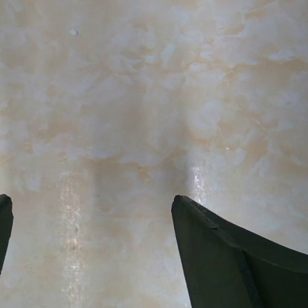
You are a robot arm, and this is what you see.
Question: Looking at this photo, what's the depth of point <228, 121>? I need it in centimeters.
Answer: 23.8

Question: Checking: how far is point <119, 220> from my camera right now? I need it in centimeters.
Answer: 23.4

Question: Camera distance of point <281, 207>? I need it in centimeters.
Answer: 23.6

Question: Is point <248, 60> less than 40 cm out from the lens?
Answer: Yes

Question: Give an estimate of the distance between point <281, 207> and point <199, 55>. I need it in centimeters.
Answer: 12.4

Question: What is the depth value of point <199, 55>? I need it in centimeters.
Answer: 23.9

